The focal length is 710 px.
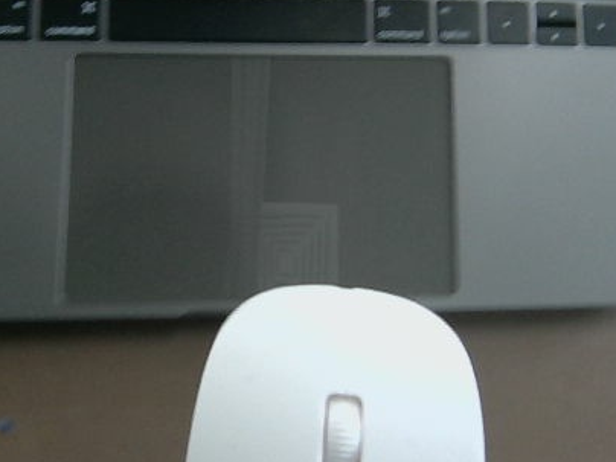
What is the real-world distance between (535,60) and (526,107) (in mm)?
19

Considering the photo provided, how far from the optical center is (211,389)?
135 mm

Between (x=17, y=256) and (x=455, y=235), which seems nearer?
(x=17, y=256)

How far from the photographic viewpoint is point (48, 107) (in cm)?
24.2

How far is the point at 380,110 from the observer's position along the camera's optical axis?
26.0cm

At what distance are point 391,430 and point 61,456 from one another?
14.6cm

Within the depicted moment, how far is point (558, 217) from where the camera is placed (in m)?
0.266

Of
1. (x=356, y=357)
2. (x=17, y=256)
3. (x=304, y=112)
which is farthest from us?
(x=304, y=112)

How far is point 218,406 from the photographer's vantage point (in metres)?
0.133

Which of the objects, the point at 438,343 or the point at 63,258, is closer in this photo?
the point at 438,343

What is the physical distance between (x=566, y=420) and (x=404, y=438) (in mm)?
154

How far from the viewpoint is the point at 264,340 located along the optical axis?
0.456 feet

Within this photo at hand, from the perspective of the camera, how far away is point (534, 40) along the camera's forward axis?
0.272m

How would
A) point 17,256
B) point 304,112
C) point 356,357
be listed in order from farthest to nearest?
point 304,112 → point 17,256 → point 356,357

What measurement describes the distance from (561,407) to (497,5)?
0.150 m

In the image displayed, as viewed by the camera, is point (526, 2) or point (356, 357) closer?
point (356, 357)

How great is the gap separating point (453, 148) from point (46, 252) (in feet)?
0.489

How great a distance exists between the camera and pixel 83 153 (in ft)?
0.794

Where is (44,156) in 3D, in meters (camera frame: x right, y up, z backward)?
(-0.091, 0.026, -0.240)

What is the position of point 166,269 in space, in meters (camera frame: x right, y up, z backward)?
(-0.049, -0.013, -0.242)

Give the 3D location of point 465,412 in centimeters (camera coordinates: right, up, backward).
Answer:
(2.9, -3.4, -13.5)

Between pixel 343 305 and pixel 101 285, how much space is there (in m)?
0.122

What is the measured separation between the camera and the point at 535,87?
270mm
